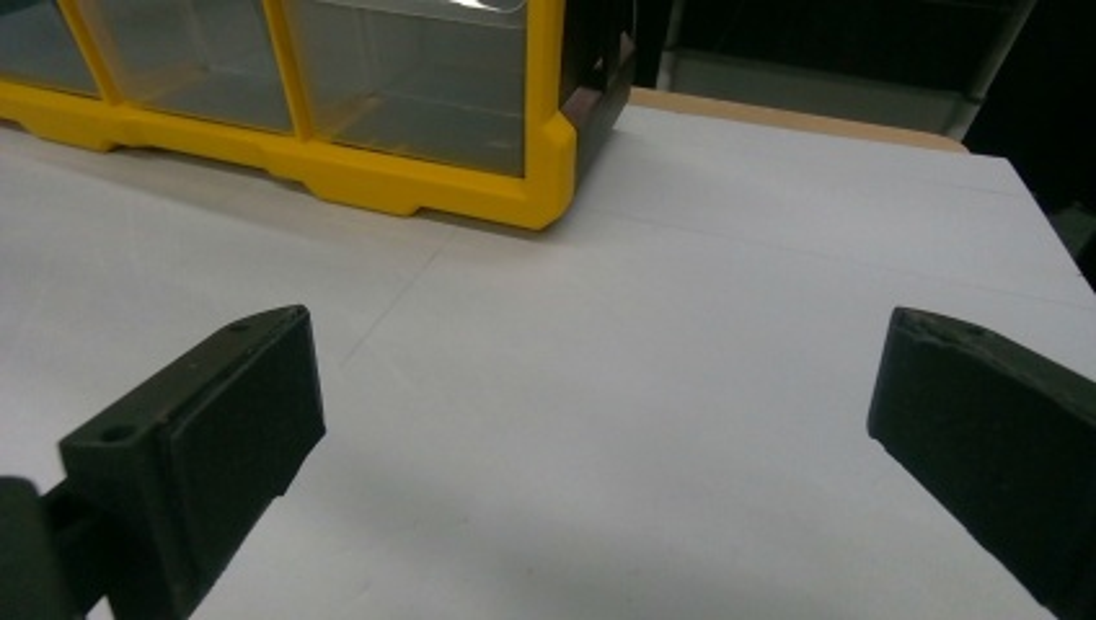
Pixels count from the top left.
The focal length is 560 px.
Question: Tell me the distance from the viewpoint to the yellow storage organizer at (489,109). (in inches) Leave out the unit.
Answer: 9.3

